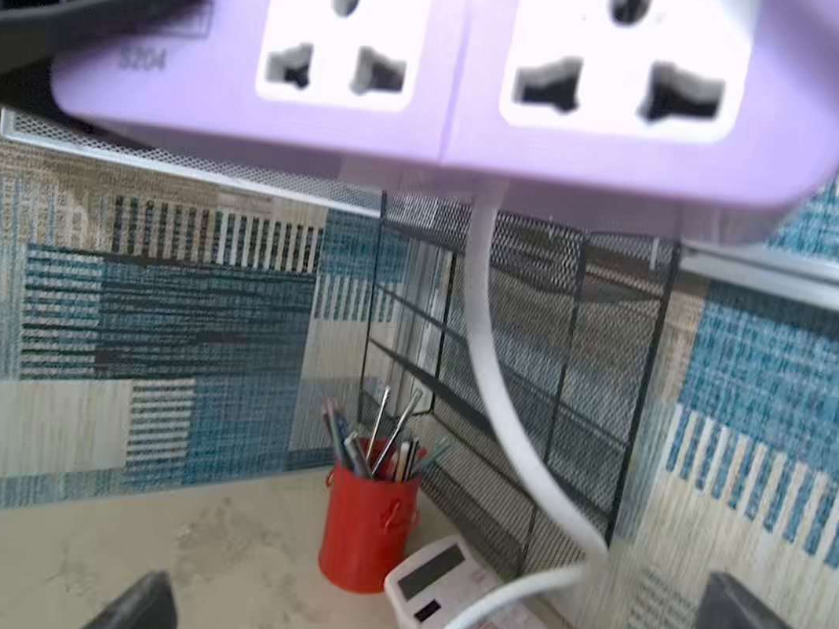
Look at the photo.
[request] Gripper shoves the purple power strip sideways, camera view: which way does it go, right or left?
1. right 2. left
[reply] 1
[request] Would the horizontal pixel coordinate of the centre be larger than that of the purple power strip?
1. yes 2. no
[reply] 2
